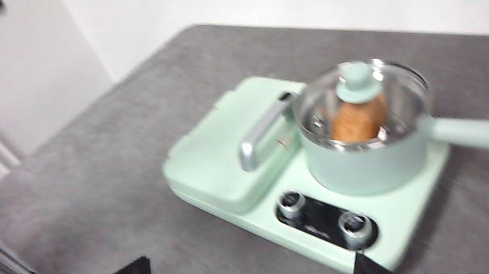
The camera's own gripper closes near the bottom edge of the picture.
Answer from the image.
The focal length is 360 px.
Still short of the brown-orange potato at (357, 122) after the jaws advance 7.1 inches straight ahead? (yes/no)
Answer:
Yes.
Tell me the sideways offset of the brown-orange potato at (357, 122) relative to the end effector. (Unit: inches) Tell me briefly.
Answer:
I'd say 4.9 inches right.
